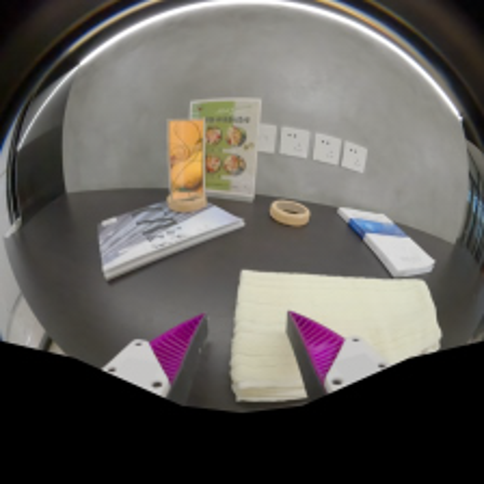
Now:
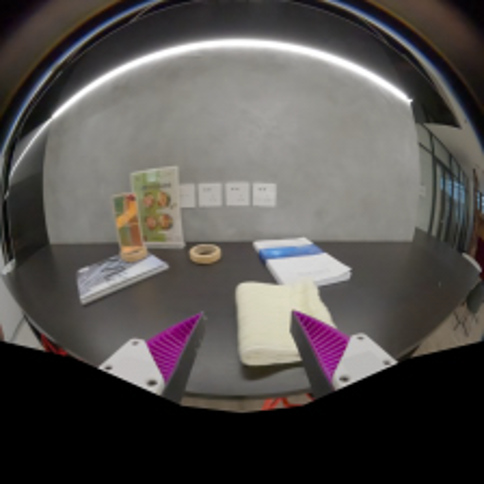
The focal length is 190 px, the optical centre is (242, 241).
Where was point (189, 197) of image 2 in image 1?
[267, 140]
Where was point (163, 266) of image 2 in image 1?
[237, 223]
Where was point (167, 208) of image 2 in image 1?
[239, 148]
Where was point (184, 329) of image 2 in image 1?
on the gripper
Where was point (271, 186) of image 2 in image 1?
[362, 150]
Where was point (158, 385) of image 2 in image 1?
on the gripper
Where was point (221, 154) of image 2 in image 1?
[312, 100]
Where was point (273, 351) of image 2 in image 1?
[416, 353]
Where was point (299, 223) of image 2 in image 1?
[380, 198]
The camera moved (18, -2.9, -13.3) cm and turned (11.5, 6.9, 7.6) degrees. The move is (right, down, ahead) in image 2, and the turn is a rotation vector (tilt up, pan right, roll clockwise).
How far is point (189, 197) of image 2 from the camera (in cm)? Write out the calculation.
Match in image 1: (267, 140)
Lens distortion: too large to triangulate
Depth by eye ≈ 69.3 cm
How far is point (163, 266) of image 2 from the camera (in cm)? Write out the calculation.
Match in image 1: (237, 223)
Lens distortion: too large to triangulate
Depth by eye ≈ 53.6 cm
